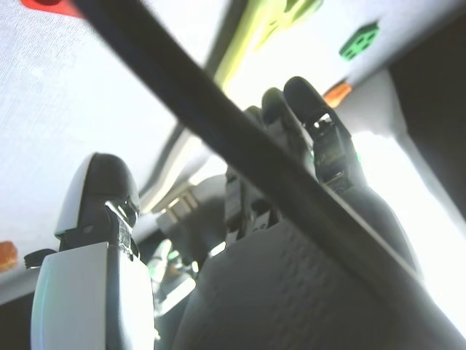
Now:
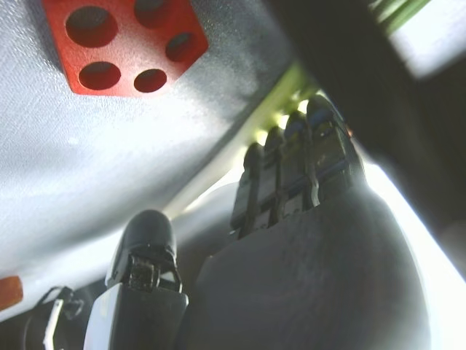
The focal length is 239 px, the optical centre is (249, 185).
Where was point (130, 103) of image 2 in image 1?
[85, 32]
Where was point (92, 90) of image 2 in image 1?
[40, 5]
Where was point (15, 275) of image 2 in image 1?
[8, 240]
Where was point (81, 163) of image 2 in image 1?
[50, 102]
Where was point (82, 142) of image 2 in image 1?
[46, 75]
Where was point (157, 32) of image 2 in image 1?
out of view
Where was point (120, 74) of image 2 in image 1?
out of view
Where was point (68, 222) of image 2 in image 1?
[51, 179]
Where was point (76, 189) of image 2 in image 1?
[51, 136]
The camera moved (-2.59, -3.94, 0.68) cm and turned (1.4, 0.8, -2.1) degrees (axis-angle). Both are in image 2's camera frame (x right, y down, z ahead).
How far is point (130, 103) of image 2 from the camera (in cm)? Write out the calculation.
Same point in image 1: (85, 32)
Lens distortion: small
With the camera's turn undone = (85, 32) rotated by (-1.4, -0.8, 2.1) degrees = (88, 33)
Parallax in y = 33 - 103 = -70 px
Pixels from centre = 33 - 185 = -152 px
Depth = (focal length * move down - pixels from centre * move ahead) / parallax = (239 * (-3.94) - (-152) * 0.68) / (-70) = (-941.66 - (-103.36)) / (-70) = -838.3 / (-70) = 12.0 cm
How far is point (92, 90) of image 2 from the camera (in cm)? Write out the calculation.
Same point in image 1: (40, 5)
Lens distortion: too large to triangulate
Depth ~ 8.7 cm
